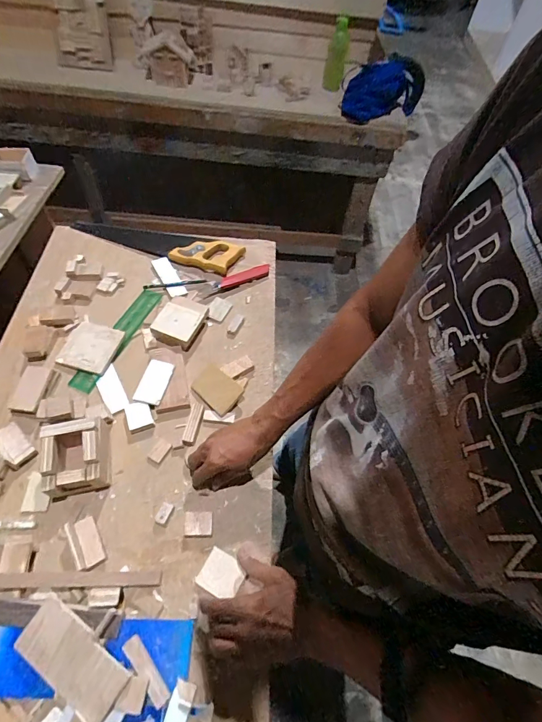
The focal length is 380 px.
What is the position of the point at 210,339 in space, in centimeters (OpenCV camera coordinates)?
(-12.2, -4.3, 75.5)

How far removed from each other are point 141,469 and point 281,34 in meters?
1.640

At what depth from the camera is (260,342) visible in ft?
2.486

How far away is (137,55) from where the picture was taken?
58.87 inches

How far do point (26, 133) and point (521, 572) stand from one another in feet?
6.571

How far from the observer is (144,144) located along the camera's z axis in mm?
1471

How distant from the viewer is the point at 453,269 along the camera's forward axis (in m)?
0.255

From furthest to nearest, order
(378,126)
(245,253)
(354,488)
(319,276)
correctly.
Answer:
(319,276) → (378,126) → (245,253) → (354,488)

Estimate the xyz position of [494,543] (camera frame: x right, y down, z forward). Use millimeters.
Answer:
(125, 103, 212)

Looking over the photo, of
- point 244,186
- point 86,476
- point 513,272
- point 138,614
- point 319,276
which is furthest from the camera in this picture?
point 319,276

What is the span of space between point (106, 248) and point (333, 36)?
3.930ft

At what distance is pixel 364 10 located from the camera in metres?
1.399

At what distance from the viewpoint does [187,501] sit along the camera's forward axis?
58.8cm

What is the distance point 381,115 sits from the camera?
1.375 metres

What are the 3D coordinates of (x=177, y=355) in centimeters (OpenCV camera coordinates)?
(-17.4, -1.0, 70.6)

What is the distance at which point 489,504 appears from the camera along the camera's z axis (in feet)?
0.707

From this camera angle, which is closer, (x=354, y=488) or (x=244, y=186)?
(x=354, y=488)

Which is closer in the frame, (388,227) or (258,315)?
(258,315)

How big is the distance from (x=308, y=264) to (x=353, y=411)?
1684mm

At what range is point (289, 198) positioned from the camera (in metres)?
1.634

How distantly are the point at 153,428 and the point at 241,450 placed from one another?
0.192 meters

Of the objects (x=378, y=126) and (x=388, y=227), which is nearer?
(x=378, y=126)

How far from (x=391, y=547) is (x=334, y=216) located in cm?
158.5
